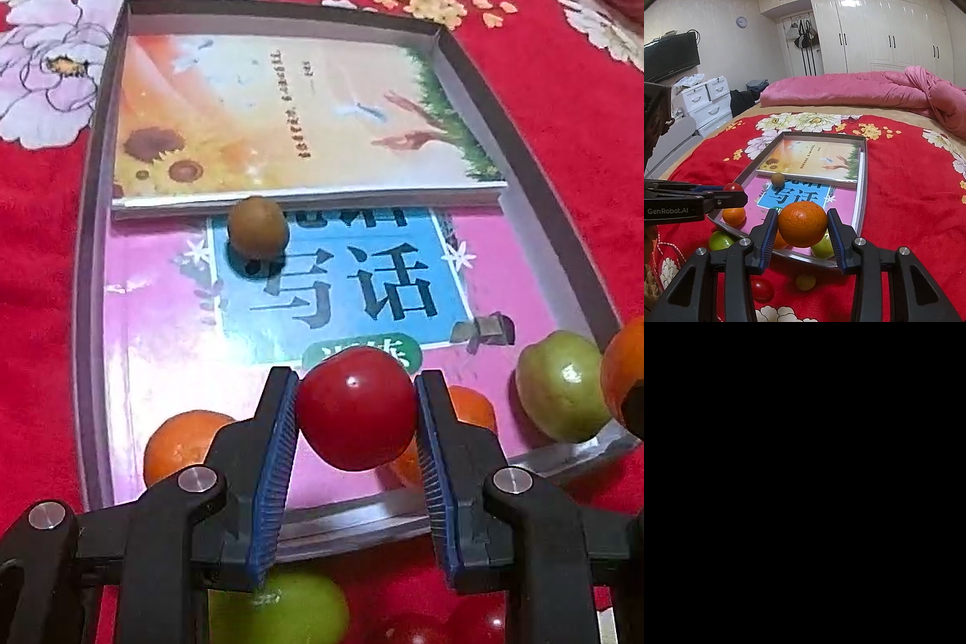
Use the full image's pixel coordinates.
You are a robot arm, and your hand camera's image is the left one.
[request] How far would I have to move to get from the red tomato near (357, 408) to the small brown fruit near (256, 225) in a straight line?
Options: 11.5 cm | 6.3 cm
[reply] 11.5 cm
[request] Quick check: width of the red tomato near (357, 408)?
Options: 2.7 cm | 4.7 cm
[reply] 2.7 cm
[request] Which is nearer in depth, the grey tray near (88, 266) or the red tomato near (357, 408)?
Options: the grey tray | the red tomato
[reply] the red tomato
